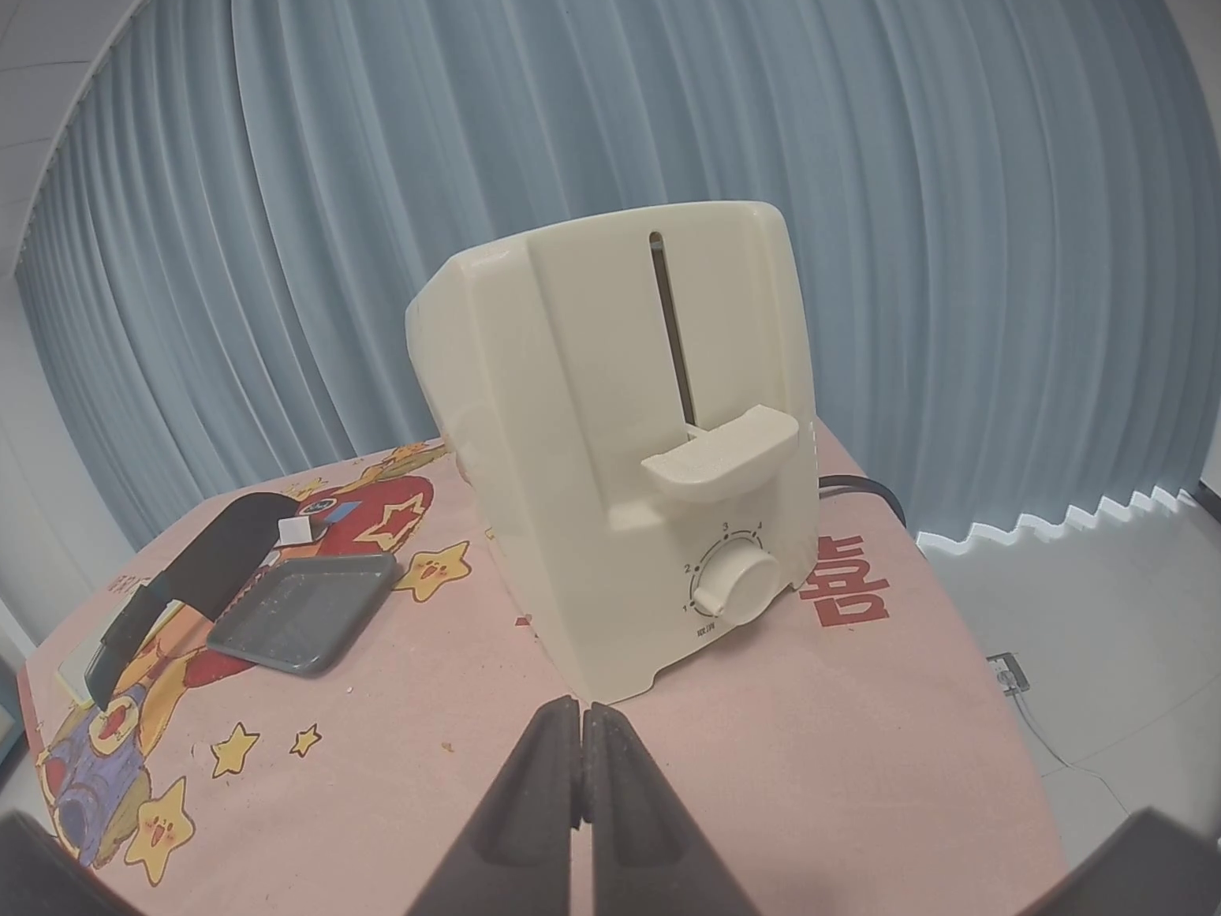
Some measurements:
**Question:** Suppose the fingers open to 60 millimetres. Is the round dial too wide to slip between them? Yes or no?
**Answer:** No

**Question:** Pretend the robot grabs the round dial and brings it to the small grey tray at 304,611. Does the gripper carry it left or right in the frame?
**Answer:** left

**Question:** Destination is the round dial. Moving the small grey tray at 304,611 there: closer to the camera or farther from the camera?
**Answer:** closer

